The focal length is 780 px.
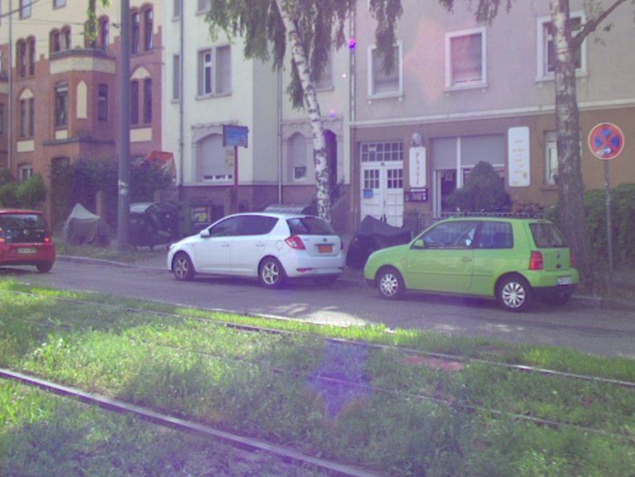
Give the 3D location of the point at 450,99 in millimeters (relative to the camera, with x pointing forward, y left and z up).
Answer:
(25718, -4398, 4501)

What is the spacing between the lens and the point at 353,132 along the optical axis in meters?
28.3

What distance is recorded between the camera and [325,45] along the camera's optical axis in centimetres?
1864

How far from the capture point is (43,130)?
1675 inches

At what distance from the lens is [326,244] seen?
1525cm

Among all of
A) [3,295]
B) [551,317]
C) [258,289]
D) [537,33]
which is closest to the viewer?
[551,317]

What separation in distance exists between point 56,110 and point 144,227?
1831 centimetres

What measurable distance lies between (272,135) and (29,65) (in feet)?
68.0

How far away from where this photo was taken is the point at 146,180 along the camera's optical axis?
27.3 meters

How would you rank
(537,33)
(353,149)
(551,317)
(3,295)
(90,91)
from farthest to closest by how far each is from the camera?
(90,91) > (353,149) > (537,33) > (3,295) > (551,317)

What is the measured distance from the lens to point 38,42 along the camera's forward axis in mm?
42756

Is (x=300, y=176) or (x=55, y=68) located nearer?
(x=300, y=176)

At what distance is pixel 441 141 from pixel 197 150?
10751 mm

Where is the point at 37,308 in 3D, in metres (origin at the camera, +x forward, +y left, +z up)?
(10.76, 3.88, -0.93)

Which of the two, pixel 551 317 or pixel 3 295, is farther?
pixel 3 295

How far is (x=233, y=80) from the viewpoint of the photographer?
30.2 meters

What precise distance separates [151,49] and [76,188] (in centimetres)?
1246

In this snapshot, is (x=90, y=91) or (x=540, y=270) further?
(x=90, y=91)

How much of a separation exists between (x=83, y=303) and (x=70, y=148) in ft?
90.1

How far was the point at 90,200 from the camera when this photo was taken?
29577 millimetres

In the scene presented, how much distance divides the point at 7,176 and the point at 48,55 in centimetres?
679

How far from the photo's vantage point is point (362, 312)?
1197cm

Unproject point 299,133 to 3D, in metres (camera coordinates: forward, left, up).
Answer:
(30.03, 0.72, 3.97)
